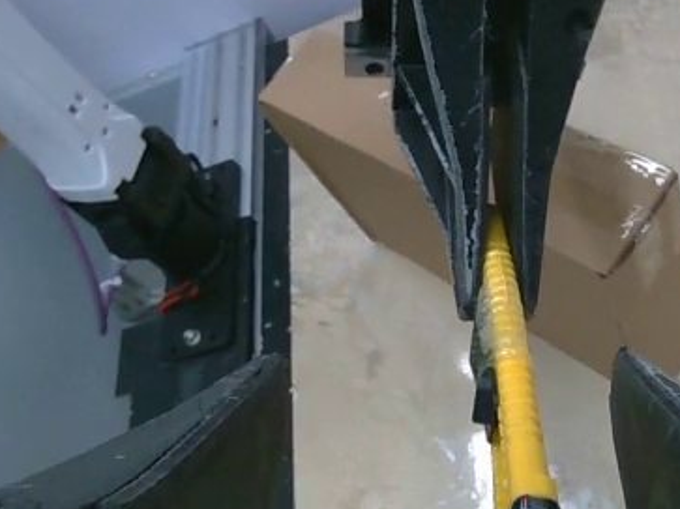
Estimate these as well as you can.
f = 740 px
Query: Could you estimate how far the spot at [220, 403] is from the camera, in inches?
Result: About 4.6 in
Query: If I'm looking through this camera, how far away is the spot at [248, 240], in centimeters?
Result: About 68.1 cm
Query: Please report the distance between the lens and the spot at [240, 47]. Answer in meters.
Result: About 0.830 m
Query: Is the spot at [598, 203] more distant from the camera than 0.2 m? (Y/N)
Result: Y
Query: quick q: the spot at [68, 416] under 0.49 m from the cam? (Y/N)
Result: N
